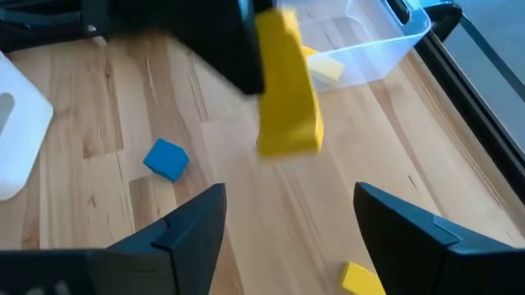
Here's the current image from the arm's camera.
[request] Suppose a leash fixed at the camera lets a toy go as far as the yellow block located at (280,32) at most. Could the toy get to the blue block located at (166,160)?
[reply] no
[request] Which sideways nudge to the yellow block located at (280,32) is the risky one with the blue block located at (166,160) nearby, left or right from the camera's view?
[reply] left
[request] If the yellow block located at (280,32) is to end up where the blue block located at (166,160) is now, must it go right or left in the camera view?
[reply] left
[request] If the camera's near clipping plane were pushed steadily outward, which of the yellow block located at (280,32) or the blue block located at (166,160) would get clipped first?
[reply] the yellow block
